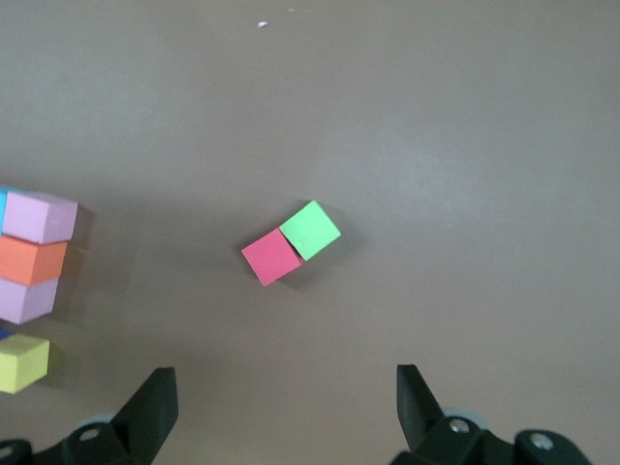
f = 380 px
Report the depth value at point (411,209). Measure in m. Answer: around 0.543 m
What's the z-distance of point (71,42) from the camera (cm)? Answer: around 55.6 cm
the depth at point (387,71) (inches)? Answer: around 20.7 in
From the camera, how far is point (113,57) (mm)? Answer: around 554 mm
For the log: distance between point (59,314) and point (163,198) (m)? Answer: around 0.264 m
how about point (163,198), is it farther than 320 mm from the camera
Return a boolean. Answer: true
